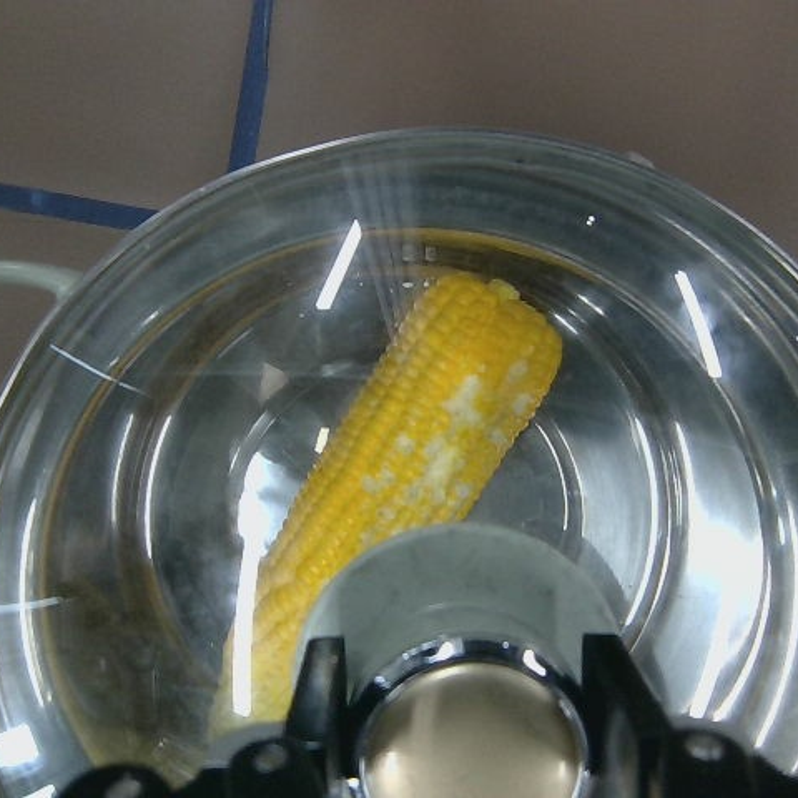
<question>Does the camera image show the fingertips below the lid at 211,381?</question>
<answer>Yes.</answer>
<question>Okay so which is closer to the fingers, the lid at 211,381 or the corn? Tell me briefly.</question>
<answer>the corn</answer>
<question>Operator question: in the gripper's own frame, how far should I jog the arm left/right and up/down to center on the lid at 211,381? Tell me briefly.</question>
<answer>It's 0.081 m to the left and 0.051 m up.</answer>
